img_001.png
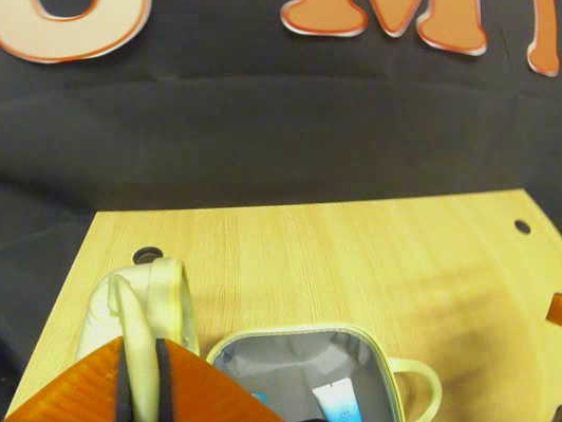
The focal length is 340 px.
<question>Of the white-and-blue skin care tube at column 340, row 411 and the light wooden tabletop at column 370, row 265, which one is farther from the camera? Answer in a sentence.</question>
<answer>Between the light wooden tabletop at column 370, row 265 and the white-and-blue skin care tube at column 340, row 411, the more distant from the lens is the light wooden tabletop.</answer>
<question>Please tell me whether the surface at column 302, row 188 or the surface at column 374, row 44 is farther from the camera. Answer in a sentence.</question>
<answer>Between the surface at column 302, row 188 and the surface at column 374, row 44, the object deeper in the scene is the surface at column 302, row 188.</answer>
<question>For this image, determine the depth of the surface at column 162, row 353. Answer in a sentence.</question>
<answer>From where the picture was taken, the surface at column 162, row 353 is about 4.8 inches away.</answer>
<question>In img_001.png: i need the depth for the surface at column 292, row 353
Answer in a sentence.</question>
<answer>Measured from the camera, the surface at column 292, row 353 is 16.2 inches away.</answer>
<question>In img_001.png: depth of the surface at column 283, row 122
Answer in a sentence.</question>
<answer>The estimated depth of the surface at column 283, row 122 from the camera is 21.6 inches.</answer>
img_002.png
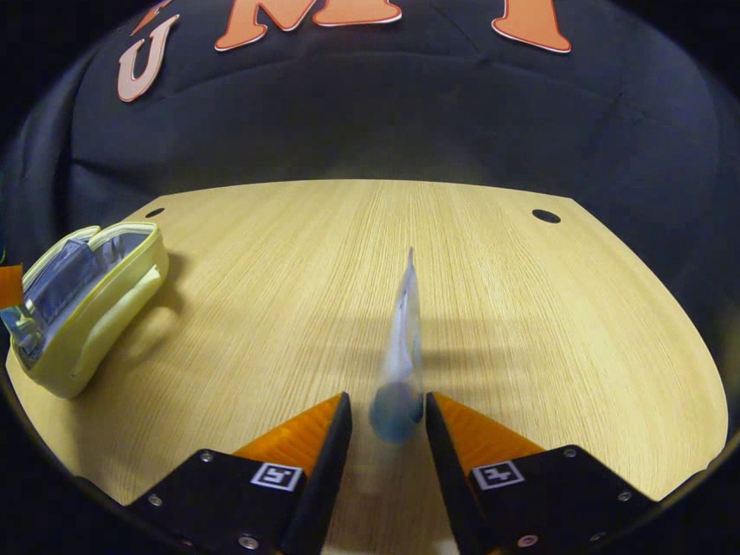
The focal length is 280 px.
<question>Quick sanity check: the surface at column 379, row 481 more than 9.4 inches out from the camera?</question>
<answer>No.</answer>
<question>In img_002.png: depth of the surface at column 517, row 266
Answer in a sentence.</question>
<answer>From the lens, the surface at column 517, row 266 is about 11.3 inches away.</answer>
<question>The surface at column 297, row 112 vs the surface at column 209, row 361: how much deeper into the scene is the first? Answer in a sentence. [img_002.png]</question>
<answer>Along the viewing axis, the surface at column 297, row 112 lies beyond the surface at column 209, row 361 by 9.2 inches.</answer>
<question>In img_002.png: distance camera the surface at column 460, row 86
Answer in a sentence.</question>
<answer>The distance between the lens and the surface at column 460, row 86 is 14.0 inches.</answer>
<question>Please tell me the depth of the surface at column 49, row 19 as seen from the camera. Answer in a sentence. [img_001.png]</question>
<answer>The camera's distance to the surface at column 49, row 19 comes out to 12.9 inches.</answer>
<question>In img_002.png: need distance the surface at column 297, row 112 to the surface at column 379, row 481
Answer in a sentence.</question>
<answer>Going straight from the surface at column 297, row 112 to the surface at column 379, row 481 covers 23.6 inches.</answer>
